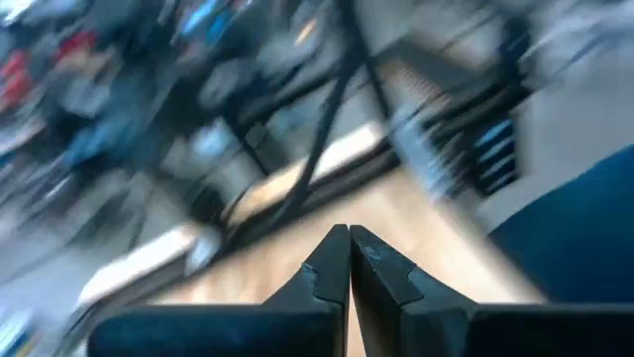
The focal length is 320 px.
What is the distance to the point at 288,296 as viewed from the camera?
0.061 metres

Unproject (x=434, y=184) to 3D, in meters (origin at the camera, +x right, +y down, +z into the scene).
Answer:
(0.191, 0.005, 0.534)

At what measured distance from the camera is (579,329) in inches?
1.39

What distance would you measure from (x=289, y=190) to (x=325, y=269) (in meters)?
0.596

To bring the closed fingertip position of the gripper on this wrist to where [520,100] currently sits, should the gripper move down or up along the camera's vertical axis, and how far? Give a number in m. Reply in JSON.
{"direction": "up", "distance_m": 0.174}

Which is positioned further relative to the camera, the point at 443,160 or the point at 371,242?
the point at 443,160

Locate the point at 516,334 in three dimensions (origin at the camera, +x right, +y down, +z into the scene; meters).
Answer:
(0.022, 0.017, 0.036)

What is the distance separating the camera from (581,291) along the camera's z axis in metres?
0.373

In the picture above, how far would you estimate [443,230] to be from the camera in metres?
0.482

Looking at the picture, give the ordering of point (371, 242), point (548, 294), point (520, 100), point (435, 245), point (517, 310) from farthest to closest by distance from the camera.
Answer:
1. point (520, 100)
2. point (435, 245)
3. point (548, 294)
4. point (371, 242)
5. point (517, 310)

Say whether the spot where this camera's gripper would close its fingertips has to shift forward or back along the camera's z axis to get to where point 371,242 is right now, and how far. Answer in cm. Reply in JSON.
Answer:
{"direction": "back", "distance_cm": 2.0}

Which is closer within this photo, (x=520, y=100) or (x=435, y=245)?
(x=435, y=245)

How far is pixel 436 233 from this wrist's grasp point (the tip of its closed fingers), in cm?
41.3

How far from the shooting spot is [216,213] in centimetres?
58.1

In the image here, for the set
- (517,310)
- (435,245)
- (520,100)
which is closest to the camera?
(517,310)

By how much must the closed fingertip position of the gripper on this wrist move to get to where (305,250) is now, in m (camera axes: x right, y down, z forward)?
(-0.035, 0.102, 0.457)

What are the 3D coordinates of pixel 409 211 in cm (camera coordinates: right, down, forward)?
(15.0, 5.0, 53.8)

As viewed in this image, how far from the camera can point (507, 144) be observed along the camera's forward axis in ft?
2.120

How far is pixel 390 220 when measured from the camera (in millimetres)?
539

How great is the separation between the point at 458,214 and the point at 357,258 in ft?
1.495

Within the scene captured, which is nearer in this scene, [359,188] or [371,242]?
[371,242]

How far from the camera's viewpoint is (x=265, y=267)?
57.4cm

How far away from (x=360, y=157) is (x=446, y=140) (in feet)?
0.561

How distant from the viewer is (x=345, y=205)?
614 mm

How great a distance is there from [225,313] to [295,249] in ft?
1.824

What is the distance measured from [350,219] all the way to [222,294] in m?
0.264

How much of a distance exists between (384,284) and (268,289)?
503 mm
